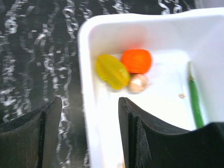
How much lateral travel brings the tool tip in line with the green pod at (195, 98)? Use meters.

0.253 meters to the right.

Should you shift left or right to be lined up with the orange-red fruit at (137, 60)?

Right.

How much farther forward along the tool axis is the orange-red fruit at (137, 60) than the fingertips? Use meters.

0.175 meters.

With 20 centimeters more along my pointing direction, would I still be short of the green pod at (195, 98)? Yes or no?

No.

